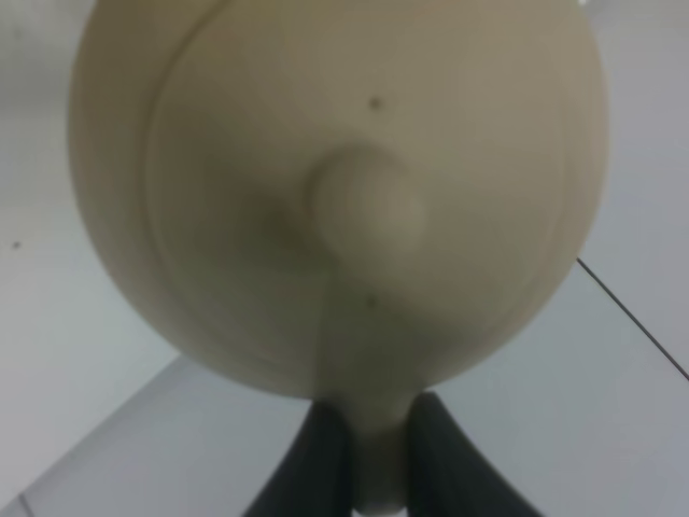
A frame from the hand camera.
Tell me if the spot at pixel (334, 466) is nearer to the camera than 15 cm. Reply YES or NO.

YES

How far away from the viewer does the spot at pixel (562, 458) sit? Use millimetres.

410

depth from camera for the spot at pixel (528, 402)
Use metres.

0.42

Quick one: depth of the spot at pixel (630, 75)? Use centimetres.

46

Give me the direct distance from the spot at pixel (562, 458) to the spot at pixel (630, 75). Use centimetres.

26

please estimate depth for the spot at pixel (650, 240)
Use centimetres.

43

